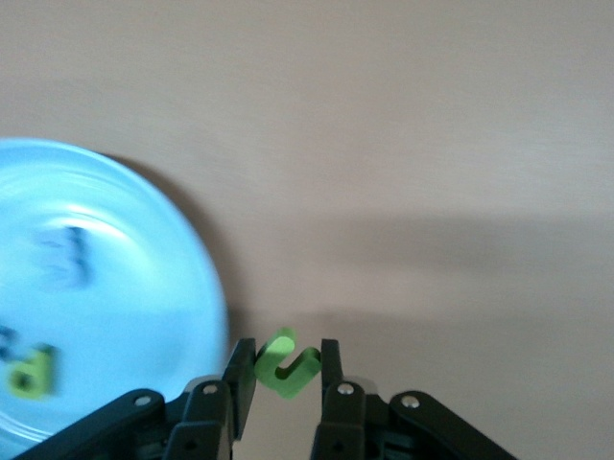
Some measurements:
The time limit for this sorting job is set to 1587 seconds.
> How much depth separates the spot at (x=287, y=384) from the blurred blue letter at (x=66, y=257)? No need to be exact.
roughly 62 millimeters
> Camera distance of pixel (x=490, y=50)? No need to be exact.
roughly 207 millimeters
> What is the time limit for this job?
The time limit is 1587 seconds.
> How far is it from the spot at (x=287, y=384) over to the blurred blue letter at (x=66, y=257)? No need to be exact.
roughly 153 millimeters
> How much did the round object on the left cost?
Can't tell from the photo.
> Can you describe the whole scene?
A black gripper at the bottom of the view has a small green curved piece between its fingers. To the left, a blue plate with a few letter-shaped pieces on it sits on a plain, pale surface. The rest of the surface is empty apart from soft shadows and reflections.
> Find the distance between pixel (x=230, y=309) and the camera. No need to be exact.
roughly 222 millimeters
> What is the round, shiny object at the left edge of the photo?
It looks like a blue plate.
